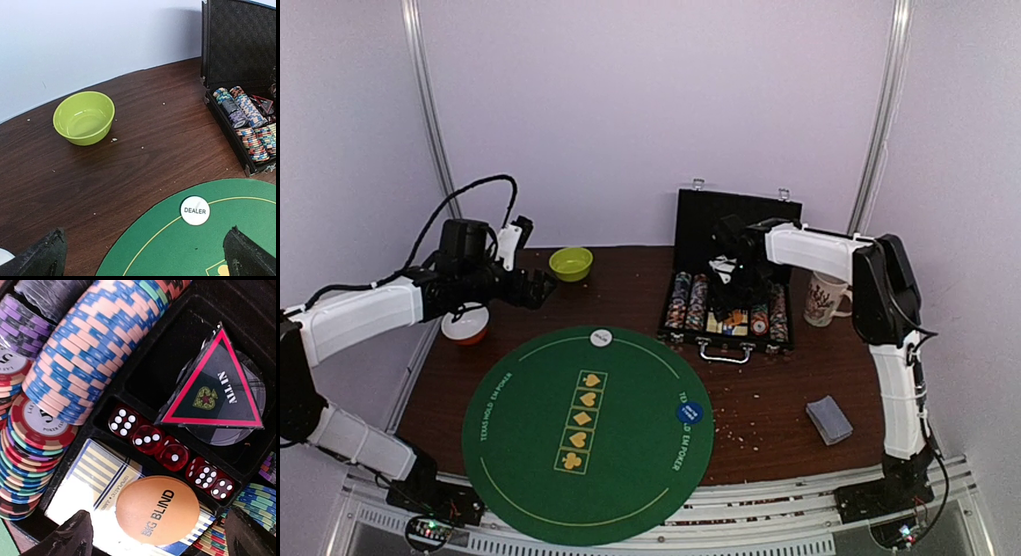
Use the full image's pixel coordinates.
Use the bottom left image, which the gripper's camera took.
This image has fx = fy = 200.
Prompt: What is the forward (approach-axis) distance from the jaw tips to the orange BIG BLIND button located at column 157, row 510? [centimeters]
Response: ~0.8 centimeters

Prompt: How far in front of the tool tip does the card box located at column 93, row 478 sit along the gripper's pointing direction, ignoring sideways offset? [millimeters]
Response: ~16 millimeters

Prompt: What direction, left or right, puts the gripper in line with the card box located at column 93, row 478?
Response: Left

